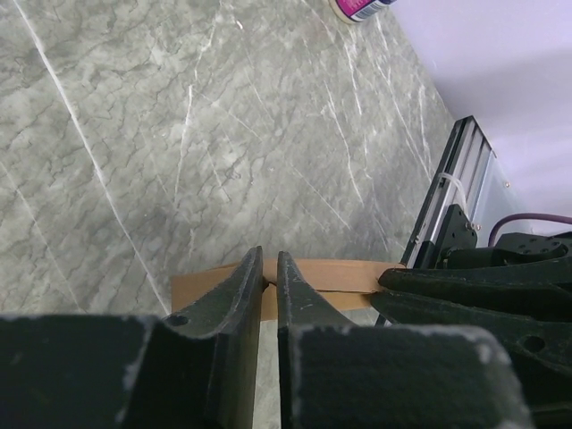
Give me the range from the camera to the spot at pixel (363, 174). (Unit: meters) Number only.
0.362
Give me the range from the camera to the spot at pixel (525, 135). (Unit: meters) Number only.
0.542
Give me the range from the camera to the spot at pixel (429, 137). (Unit: meters) Number only.
0.468
Give me the range from the camera to the spot at pixel (392, 125). (Unit: meters) Number only.
0.414
